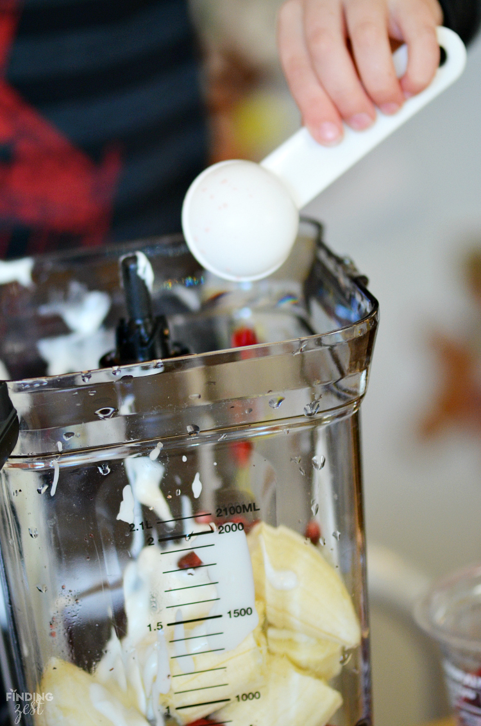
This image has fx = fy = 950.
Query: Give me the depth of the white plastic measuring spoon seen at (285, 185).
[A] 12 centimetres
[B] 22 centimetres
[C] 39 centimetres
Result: [C]
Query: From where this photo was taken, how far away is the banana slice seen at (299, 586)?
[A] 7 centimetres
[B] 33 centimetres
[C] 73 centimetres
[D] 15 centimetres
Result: [B]
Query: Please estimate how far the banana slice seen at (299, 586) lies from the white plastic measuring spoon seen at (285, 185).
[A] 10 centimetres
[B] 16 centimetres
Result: [B]
